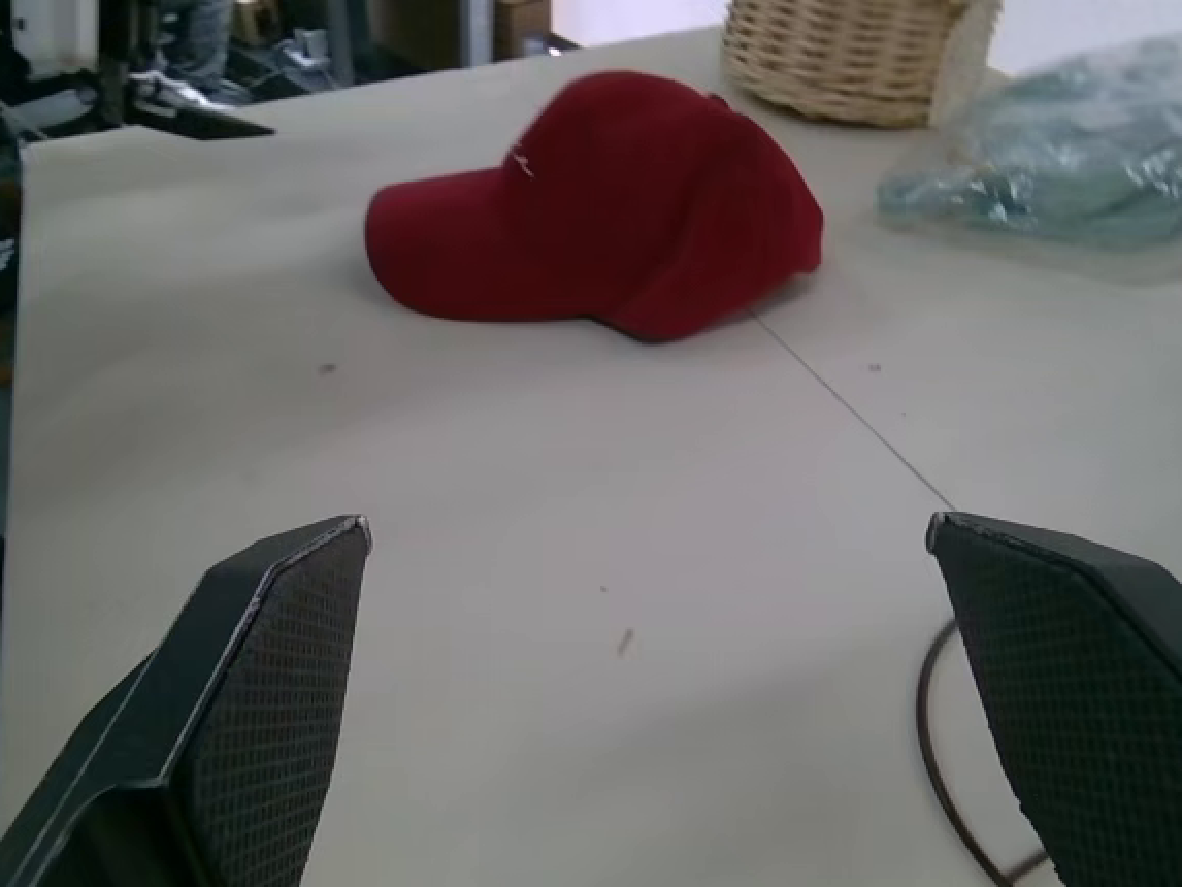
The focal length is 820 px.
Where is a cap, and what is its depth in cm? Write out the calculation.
Position in the image: (646, 211)
Edge pixels: (441, 316), (765, 135)
Size in the image = √((765 − 441)² + (316 − 135)²) = 371 px
Real size ≈ 20.1 cm
Distance from the camera = focal length × real size / size in the image = 820 × 20.1 / 371 = 44.4 cm
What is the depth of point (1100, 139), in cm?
48.7
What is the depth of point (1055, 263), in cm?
50.1
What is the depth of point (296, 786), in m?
0.076
